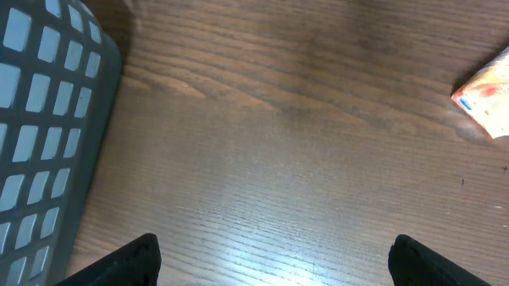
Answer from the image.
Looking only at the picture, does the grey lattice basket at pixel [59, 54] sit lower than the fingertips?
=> no
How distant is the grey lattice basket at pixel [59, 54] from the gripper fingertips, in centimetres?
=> around 21 centimetres
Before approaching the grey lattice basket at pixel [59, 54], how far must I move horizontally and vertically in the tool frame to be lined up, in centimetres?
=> left 16 centimetres, then up 5 centimetres
